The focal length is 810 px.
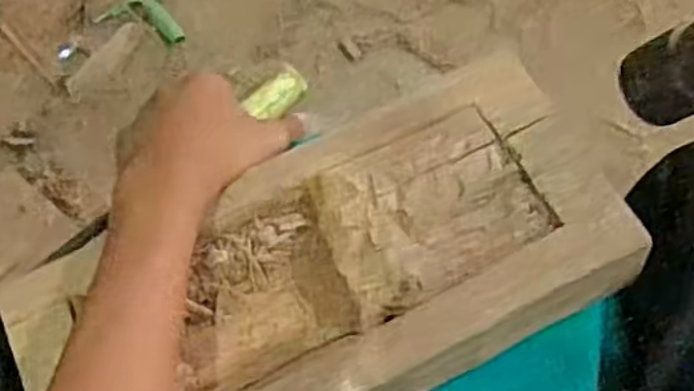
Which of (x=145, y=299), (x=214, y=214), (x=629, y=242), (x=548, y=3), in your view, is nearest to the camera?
(x=145, y=299)

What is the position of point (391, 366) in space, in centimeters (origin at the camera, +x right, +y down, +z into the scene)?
(2.1, 7.9, 37.2)

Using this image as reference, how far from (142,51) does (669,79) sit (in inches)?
40.72

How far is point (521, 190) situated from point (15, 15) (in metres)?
1.050

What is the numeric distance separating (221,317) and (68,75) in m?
0.872

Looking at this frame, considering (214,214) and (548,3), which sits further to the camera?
(548,3)

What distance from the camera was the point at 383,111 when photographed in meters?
0.444

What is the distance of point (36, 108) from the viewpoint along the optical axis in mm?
1169

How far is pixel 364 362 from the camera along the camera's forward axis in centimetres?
37.2

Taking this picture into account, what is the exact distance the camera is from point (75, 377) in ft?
1.034

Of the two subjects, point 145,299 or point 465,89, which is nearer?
point 145,299

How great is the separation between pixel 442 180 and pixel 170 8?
0.905 metres

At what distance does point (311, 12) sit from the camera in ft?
3.960

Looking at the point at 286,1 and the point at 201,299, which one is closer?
the point at 201,299

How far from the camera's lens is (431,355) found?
373 millimetres

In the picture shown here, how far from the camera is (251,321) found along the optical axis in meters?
0.420

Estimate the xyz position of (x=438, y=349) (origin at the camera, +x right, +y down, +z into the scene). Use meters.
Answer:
(0.042, 0.071, 0.373)

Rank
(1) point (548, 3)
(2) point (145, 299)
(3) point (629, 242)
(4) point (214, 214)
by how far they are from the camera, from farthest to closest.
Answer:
(1) point (548, 3) → (4) point (214, 214) → (3) point (629, 242) → (2) point (145, 299)

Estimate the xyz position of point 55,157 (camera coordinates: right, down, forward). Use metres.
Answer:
(-0.388, -0.050, 1.093)

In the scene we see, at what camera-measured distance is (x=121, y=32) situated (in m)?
1.216

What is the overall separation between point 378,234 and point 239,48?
0.832 meters

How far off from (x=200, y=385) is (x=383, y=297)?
0.341 ft

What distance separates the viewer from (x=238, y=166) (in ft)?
1.393
